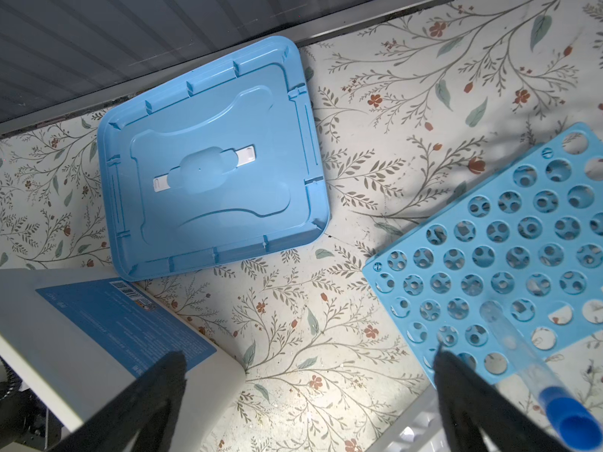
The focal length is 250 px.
camera to pixel (x=20, y=217) distance pls
A. 47.8 centimeters B. 11.2 centimeters C. 23.1 centimeters
A
Roughly how far is pixel (x=462, y=34) from the blue-capped test tube at (x=528, y=372) in the actual scene?
A. 17.5 centimeters B. 29.7 centimeters
B
Estimate the distance between the camera and the blue-capped test tube at (x=528, y=372).
A. 6.4 centimeters B. 13.4 centimeters C. 3.0 centimeters
B
Please verify whether the lens is less than 20 centimeters from pixel (x=275, y=432).
A. Yes B. No
B
What depth does the camera see pixel (x=223, y=277) at?
A. 20.2 centimeters B. 11.7 centimeters C. 6.8 centimeters D. 34.9 centimeters
D
Less than 10 centimeters from the camera: is that where pixel (x=526, y=324) is?
A. No B. Yes
A
